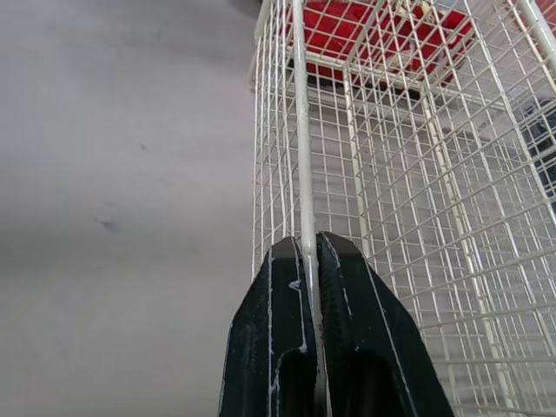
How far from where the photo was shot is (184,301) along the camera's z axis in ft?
0.577

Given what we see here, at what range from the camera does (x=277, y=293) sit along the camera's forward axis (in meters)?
0.068

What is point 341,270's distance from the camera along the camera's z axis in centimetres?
7.2

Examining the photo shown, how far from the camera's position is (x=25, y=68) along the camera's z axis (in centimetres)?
20.6

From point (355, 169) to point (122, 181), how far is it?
0.477 feet

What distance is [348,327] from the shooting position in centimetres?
6.2

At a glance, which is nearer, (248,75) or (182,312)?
(182,312)

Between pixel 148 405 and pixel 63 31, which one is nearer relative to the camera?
pixel 148 405

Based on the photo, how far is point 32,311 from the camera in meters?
0.156

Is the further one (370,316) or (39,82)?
(39,82)

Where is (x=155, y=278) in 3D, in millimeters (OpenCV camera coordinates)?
(-64, 35, 177)

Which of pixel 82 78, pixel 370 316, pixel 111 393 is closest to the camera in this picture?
pixel 370 316

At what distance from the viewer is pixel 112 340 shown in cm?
16.0

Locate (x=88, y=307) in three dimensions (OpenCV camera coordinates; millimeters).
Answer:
(-91, 46, 163)

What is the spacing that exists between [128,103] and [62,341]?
0.469 ft

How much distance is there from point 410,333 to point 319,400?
23mm

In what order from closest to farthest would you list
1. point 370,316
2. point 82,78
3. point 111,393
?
1. point 370,316
2. point 111,393
3. point 82,78

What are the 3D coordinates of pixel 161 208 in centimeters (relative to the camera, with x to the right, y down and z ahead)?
(-6.6, -0.1, 19.3)

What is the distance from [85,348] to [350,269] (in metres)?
0.143

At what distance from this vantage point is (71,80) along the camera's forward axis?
21.2 cm

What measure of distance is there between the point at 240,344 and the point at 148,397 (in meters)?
0.123

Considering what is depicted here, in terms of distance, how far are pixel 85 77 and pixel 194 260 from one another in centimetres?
14.0

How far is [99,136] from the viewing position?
20.1 centimetres
